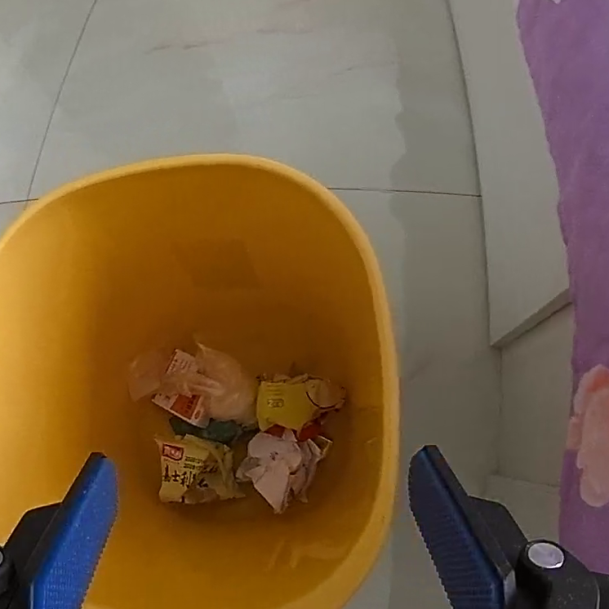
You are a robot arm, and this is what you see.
> With a close-up lens at one fixed working distance, which of the trash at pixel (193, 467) or the yellow bin at pixel (238, 253) would take less scanning to image completely?
The trash
> Should the operator aim the camera further right or left to push the trash out of the frame sooner?
Right
> Could the robot's hand more easily wrap fully around the yellow bin at pixel (238, 253) than around the trash?
No
> Which way should I slide the crop box to centre the trash, right or left?
Left
